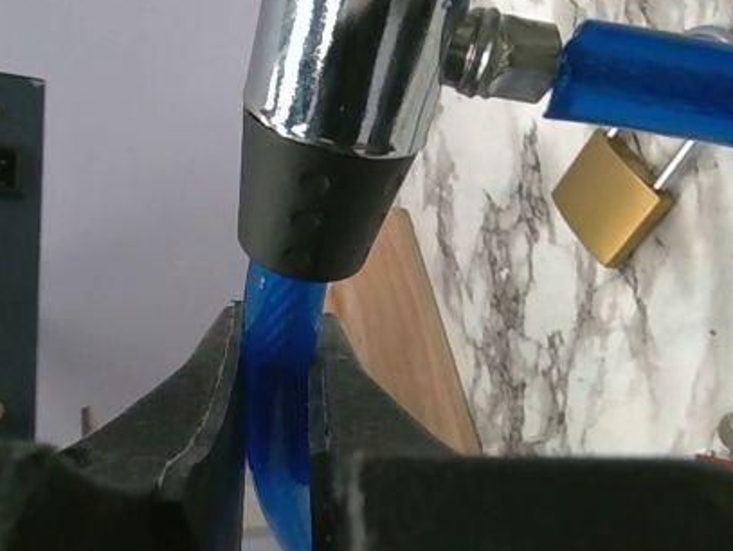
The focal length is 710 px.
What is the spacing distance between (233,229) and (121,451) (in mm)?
639

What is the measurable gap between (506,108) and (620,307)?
0.150 meters

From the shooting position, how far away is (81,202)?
0.630 m

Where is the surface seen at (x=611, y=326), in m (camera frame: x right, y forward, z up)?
(0.123, 0.368, -0.025)

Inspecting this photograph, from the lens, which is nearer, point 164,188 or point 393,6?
point 393,6

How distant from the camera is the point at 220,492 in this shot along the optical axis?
0.088 m

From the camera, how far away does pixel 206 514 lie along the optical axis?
0.075 meters

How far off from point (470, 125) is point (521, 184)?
0.069 meters

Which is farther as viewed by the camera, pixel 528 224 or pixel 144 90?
pixel 144 90

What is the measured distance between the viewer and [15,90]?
374 mm

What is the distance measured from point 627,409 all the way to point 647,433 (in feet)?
0.048

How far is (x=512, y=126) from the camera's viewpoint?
1.443ft

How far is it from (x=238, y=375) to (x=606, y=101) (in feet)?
0.211

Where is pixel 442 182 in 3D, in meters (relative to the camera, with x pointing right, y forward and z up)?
(0.053, 0.505, 0.066)

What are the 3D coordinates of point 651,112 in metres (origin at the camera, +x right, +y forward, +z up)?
(0.035, 0.089, 0.020)

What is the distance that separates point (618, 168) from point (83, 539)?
343 mm

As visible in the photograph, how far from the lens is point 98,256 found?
63.9 centimetres

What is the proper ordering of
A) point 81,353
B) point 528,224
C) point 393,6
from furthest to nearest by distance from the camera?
point 81,353, point 528,224, point 393,6

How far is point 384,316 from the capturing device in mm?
543

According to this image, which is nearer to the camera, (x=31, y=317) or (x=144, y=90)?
(x=31, y=317)

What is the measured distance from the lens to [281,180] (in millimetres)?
88

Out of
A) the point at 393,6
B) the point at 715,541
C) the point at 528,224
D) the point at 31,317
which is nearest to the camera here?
the point at 715,541

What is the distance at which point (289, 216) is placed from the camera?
0.297 ft
